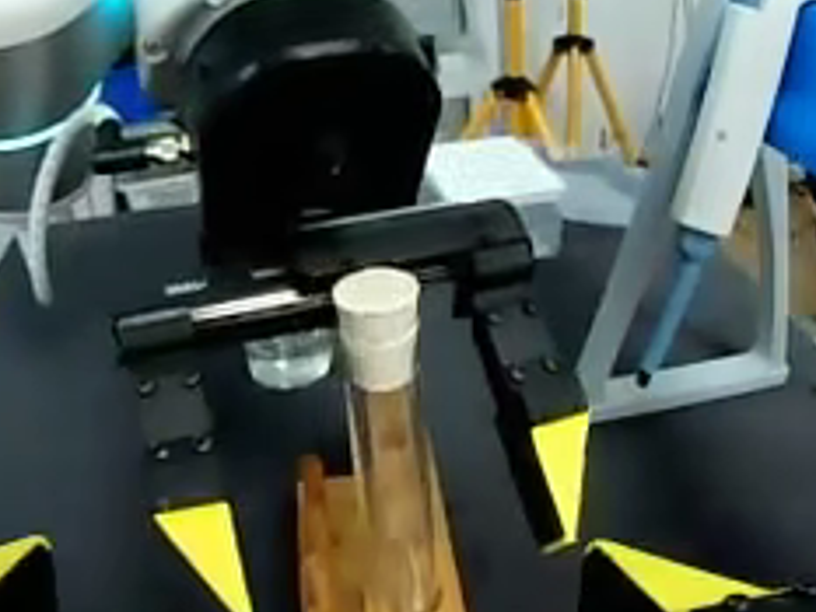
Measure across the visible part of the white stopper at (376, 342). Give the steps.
Real span ≈ 3.0 cm
Edge pixels: (376, 271), (376, 389)
Apparent span = 389 - 271 = 118 px
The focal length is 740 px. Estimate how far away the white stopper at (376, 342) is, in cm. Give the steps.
Depth = focal length × real span / apparent span = 740 × 3.0 / 118 = 18.8 cm
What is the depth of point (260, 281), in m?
0.219
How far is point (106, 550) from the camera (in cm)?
38.9
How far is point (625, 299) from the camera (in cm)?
39.6
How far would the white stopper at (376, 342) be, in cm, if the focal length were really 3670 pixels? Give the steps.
Depth = focal length × real span / apparent span = 3670 × 3.0 / 118 = 93.3 cm
